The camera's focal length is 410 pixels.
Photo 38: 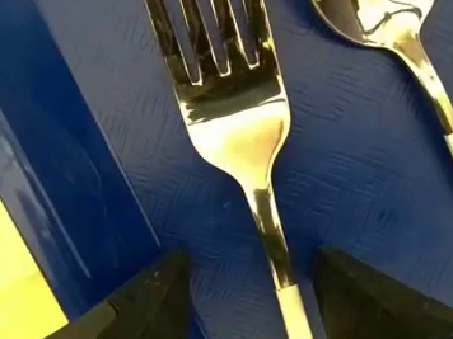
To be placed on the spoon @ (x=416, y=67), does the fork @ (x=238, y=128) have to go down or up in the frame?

up

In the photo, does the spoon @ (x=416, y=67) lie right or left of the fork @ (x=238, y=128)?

right

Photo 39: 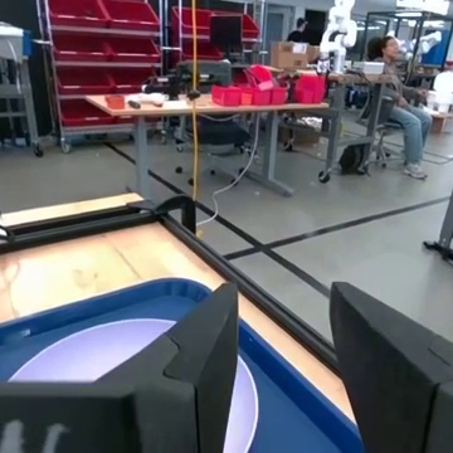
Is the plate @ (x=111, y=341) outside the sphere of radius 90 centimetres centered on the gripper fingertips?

no

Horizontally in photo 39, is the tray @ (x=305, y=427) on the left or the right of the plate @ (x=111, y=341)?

right

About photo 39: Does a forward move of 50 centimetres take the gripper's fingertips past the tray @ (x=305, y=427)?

yes

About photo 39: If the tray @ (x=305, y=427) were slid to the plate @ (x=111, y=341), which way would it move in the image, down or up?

up

